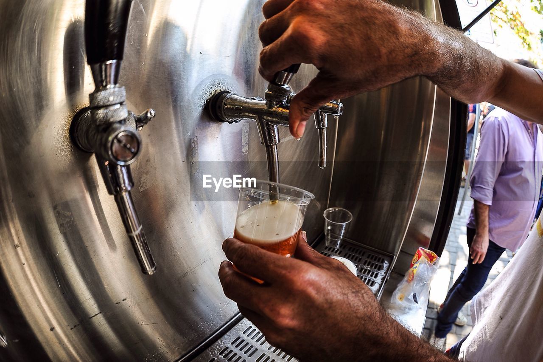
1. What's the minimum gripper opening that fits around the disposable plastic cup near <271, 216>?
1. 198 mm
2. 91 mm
2. 91 mm
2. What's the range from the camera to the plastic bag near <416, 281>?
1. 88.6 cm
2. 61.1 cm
1. 88.6 cm
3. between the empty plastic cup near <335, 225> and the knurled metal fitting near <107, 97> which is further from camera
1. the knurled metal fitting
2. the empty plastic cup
2. the empty plastic cup
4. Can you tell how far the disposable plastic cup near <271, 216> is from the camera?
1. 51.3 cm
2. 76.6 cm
1. 51.3 cm
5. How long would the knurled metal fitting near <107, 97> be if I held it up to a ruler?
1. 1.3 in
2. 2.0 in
1. 1.3 in
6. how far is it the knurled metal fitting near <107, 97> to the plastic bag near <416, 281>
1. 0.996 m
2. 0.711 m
2. 0.711 m
